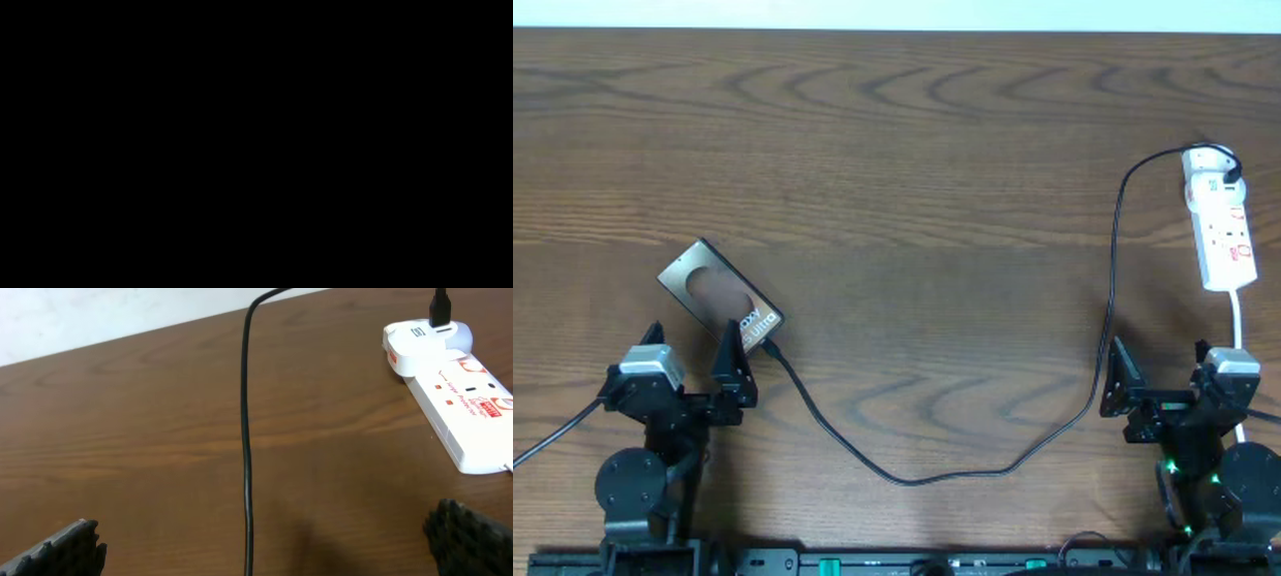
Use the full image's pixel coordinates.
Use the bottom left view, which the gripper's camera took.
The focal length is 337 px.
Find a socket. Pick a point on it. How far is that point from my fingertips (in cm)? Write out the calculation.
Where the fingertips would meet: pixel (250, 541), depth: about 9.5 cm
Socket: pixel (461, 405), depth: about 27.5 cm
Forward = object depth - fingertip depth = 27.5 - 9.5 = 18.0 cm
Right of the fingertips: about 17.4 cm
Down from the fingertips: about -4.6 cm
Straight-line distance = sqrt(forward^2 + right^2 + down^2) = sqrt(18.0^2 + 17.4^2 + (-4.6)^2) = 25.5 cm
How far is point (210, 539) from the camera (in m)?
0.268
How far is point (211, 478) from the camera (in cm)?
31.7
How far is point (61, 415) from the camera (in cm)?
47.3
